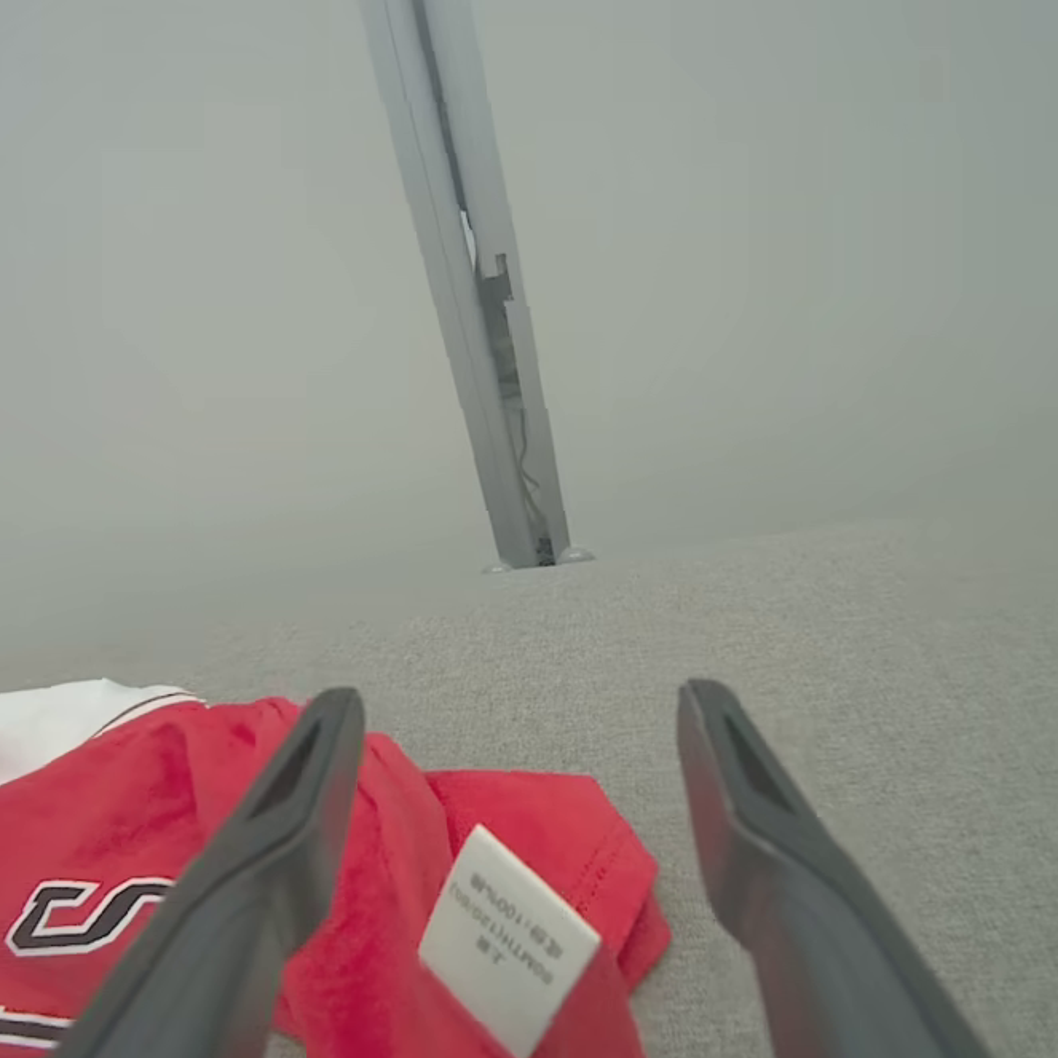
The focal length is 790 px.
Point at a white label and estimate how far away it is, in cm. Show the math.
Pixel: (506, 947)
Edge pixels: (442, 890), (562, 1000)
Span in the image = √((562 - 442)² + (1000 - 890)²) = 163 px
Physical span ≈ 2.5 cm
Depth = focal length × physical span / span in the image = 790 × 2.5 / 163 = 12.1 cm
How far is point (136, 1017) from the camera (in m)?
0.061
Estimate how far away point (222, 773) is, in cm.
22.8
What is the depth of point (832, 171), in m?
0.547
